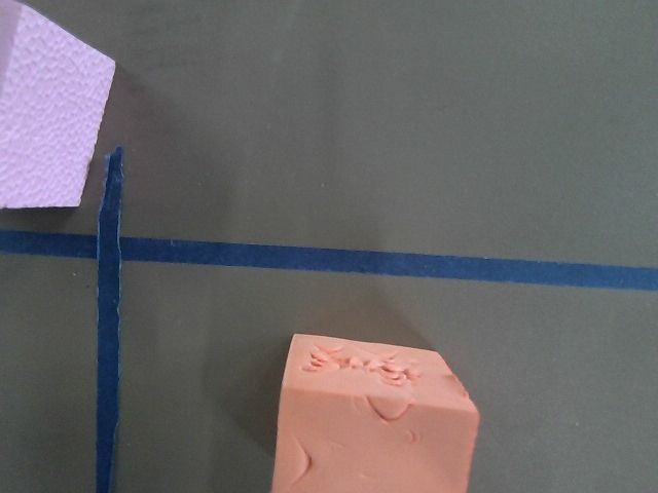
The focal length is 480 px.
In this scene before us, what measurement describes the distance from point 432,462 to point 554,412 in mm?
91

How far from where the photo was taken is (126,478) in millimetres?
207

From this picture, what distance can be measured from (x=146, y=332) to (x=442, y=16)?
6.96 inches

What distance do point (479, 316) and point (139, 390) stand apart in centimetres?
14.8

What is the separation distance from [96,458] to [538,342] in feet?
0.644

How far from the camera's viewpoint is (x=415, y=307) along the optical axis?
0.661 feet

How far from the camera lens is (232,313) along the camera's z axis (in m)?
0.201

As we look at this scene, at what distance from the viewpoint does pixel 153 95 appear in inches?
7.55

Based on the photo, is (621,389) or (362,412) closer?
(362,412)

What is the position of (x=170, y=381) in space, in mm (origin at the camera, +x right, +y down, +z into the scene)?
(-68, 56, 203)

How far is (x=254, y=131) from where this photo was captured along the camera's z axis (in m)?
0.194

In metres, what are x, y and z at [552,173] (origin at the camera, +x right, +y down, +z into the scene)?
(0.092, -0.031, 0.197)

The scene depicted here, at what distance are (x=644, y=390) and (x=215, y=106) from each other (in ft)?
0.716

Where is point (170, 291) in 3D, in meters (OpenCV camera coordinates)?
(-0.066, 0.017, 0.200)

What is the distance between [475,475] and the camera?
0.209 metres

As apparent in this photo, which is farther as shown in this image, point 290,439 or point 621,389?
point 621,389

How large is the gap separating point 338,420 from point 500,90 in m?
0.142

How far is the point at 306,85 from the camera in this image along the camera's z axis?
19.2 centimetres

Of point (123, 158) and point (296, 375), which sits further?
point (123, 158)

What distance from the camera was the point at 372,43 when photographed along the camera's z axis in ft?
0.627

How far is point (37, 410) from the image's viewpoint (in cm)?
20.4
